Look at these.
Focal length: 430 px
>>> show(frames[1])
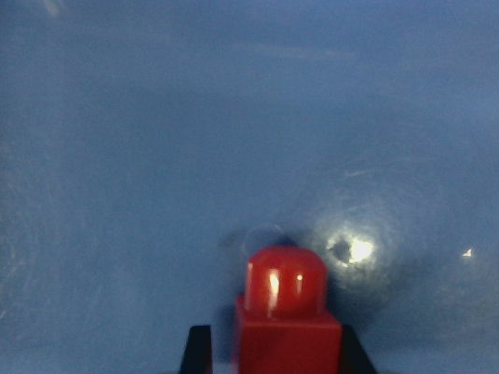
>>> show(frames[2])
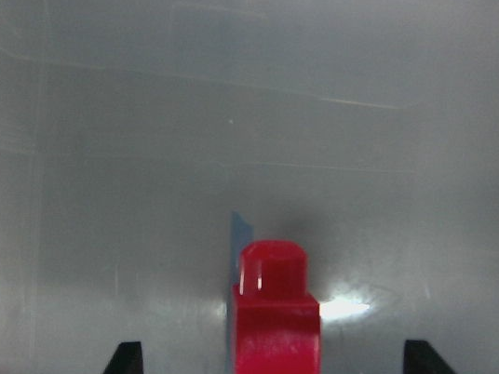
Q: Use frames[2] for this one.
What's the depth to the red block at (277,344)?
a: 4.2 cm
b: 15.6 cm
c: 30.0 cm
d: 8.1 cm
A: b
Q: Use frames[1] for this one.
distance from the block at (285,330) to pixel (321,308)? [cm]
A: 1.7 cm
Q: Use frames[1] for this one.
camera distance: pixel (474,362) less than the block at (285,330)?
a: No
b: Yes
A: a
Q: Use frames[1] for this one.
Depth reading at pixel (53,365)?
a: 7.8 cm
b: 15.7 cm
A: b
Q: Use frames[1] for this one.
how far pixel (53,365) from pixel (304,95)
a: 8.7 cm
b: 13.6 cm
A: b
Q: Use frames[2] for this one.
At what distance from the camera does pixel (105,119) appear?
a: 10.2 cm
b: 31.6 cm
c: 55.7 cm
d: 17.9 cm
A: d
